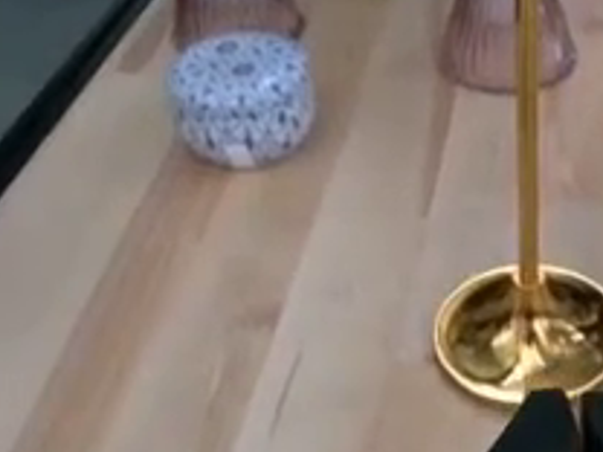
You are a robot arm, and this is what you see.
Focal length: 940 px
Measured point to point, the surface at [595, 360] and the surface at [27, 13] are 247.8 centimetres apart.
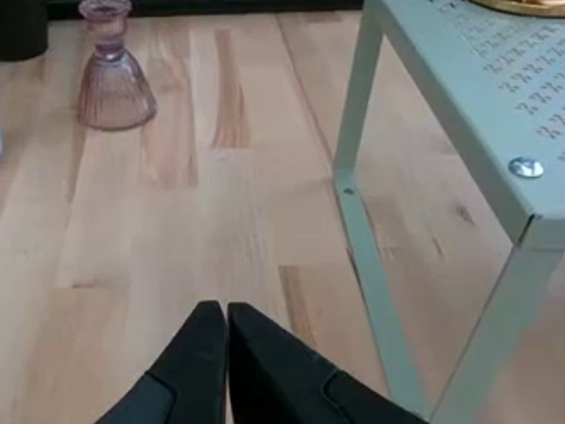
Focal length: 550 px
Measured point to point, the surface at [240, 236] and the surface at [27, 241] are 13.5 centimetres apart.
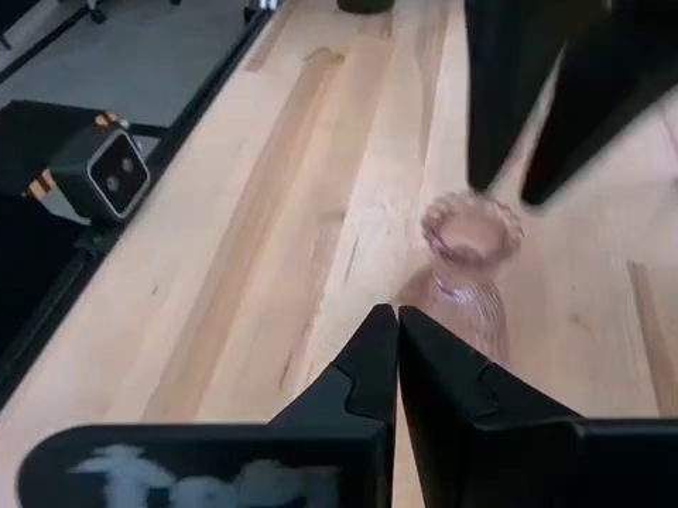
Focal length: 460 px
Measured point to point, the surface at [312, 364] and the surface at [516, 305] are 11.9 centimetres apart.
